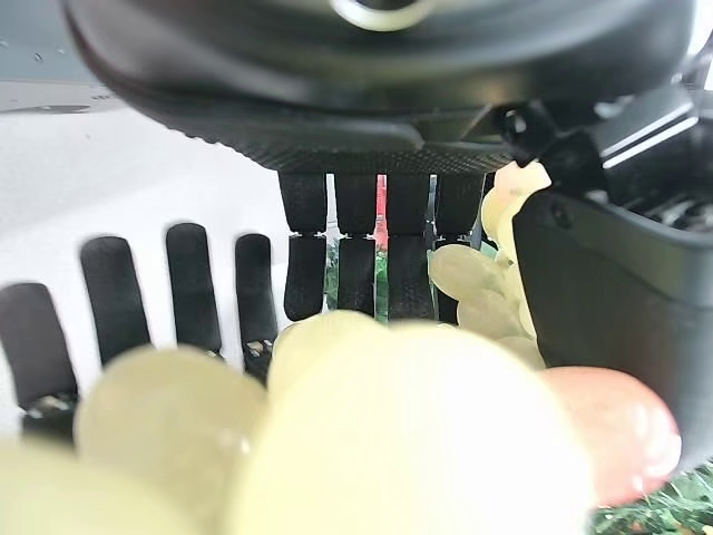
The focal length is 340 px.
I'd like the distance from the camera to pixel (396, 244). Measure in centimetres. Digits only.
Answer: 12.3
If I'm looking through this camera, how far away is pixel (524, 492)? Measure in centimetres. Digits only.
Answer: 5.7
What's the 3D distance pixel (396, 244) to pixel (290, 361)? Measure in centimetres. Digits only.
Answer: 6.0
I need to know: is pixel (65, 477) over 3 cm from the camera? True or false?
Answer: True
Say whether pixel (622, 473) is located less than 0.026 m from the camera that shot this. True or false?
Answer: False
